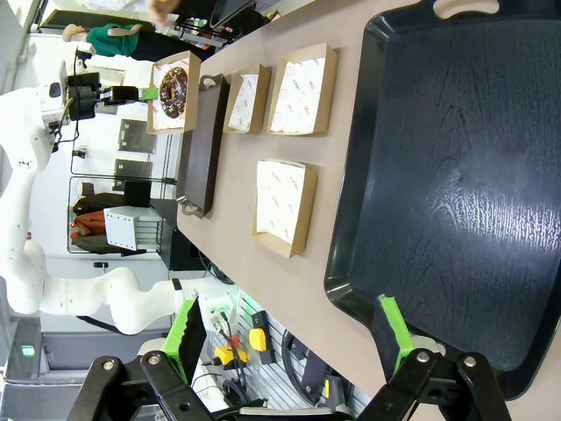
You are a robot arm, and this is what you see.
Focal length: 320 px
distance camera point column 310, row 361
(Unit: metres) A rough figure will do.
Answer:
0.66 metres
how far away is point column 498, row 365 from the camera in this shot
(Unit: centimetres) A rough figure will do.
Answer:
23 centimetres
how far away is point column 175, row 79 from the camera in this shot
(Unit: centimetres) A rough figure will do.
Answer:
51 centimetres
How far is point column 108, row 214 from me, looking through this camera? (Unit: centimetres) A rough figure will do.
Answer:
189 centimetres
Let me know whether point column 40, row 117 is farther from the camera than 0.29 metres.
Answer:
yes
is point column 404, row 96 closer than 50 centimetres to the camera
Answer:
yes
